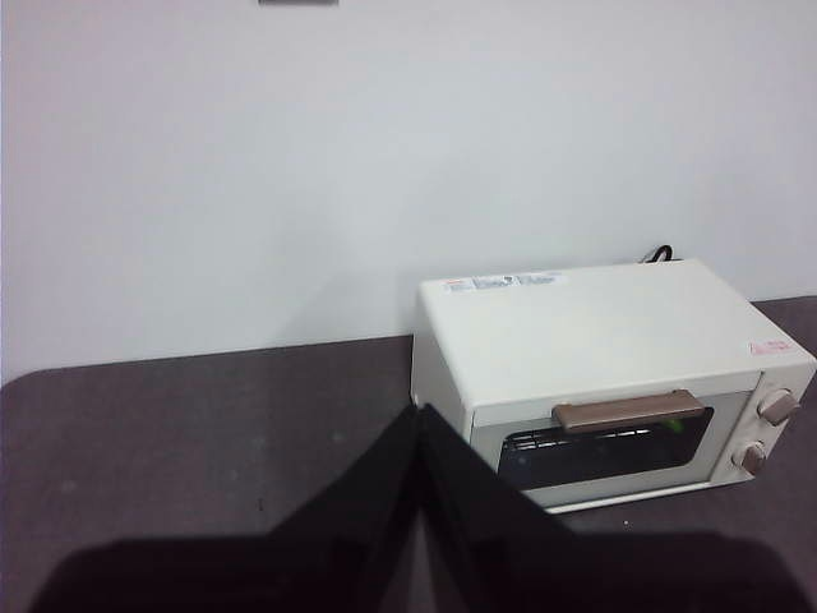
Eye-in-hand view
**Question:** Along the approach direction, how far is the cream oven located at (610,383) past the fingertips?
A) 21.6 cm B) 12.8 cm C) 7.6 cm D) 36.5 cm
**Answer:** D

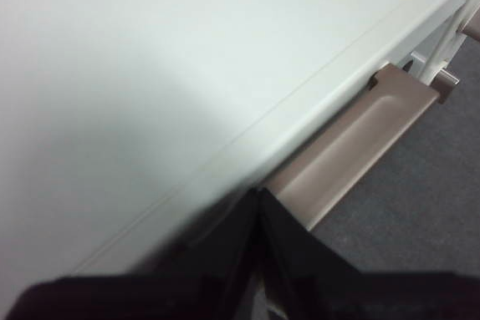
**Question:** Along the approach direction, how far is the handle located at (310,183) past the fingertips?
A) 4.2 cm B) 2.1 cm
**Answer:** B

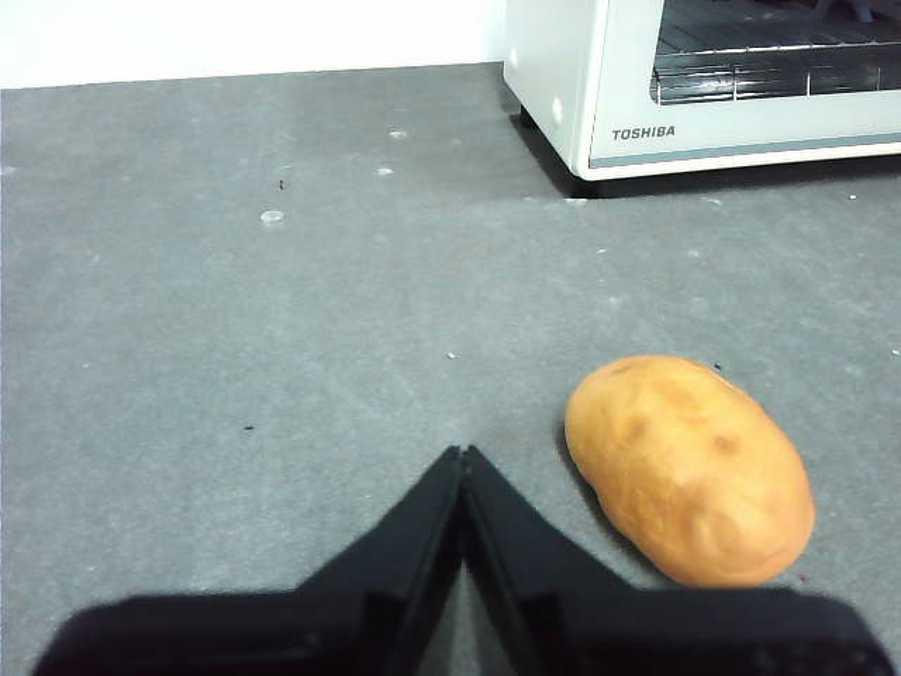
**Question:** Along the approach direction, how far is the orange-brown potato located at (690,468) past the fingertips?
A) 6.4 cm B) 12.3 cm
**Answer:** A

